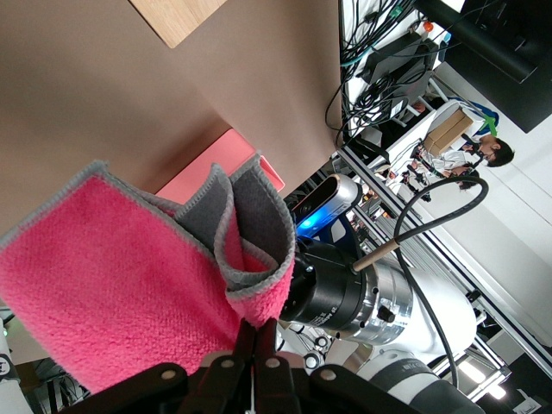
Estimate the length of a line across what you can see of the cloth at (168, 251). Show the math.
True size ≈ 14.1 cm
Edge pixels: (32, 334), (273, 189)
Apparent size = √((273 − 32)² + (334 − 189)²) = 281 px
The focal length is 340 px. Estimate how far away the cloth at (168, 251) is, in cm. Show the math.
Depth = focal length × true size ÷ apparent size = 340 × 14.1 ÷ 281 = 17.1 cm
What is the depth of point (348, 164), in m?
1.380
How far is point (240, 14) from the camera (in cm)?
55.0
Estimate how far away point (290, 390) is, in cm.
9.7
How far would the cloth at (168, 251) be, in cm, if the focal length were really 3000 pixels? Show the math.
Depth = focal length × true size ÷ apparent size = 3000 × 14.1 ÷ 281 = 150.5 cm
